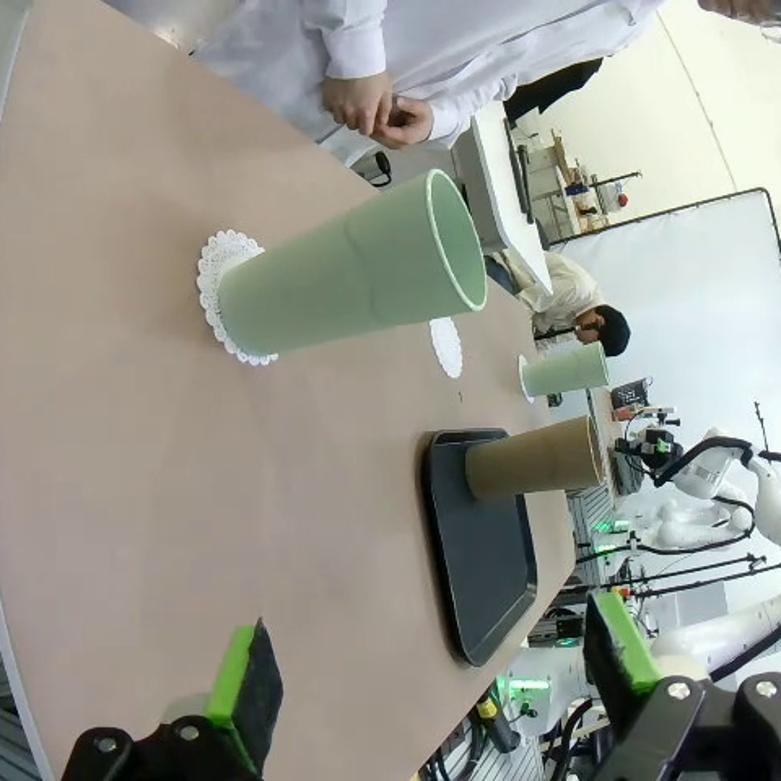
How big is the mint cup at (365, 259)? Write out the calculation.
True size ≈ 17.1 cm
Edge pixels: (218, 291), (476, 236)
Size in pixels = √((476 − 218)² + (291 − 236)²) = 264 px
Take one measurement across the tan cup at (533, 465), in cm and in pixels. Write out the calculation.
True size ≈ 6.9 cm
Edge pixels: (525, 432), (540, 489)
Size in pixels = √((540 − 525)² + (489 − 432)²) = 59 px
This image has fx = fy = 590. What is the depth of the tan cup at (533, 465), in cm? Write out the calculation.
Depth = focal length × true size ÷ size in pixels = 590 × 6.9 ÷ 59 = 69.0 cm
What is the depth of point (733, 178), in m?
4.326
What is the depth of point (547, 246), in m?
3.765
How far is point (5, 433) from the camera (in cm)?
20.9
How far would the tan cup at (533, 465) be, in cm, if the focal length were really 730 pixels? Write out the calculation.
Depth = focal length × true size ÷ size in pixels = 730 × 6.9 ÷ 59 = 85.4 cm
